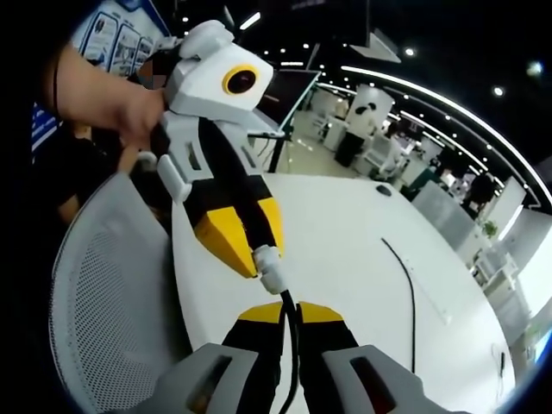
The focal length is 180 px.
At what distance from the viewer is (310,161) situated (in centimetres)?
311.2

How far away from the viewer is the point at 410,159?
425.6 centimetres

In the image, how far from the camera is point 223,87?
10.2cm

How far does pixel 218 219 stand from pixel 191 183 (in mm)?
27

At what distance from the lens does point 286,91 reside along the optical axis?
21.10 inches

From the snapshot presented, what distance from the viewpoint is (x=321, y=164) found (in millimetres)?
3185

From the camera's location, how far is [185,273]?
0.27 metres

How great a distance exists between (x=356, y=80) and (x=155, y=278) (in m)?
6.42

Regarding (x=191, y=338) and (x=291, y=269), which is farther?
(x=291, y=269)

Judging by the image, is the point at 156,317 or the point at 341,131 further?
the point at 341,131

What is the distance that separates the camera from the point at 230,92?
11.0 cm

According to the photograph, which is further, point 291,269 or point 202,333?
point 291,269

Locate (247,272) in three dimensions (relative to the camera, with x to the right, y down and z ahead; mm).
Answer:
(-22, 34, 104)

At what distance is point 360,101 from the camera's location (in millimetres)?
4368

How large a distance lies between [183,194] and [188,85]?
7.3cm

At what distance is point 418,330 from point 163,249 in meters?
0.60

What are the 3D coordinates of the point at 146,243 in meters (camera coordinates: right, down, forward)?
(-0.233, 0.049, 0.241)
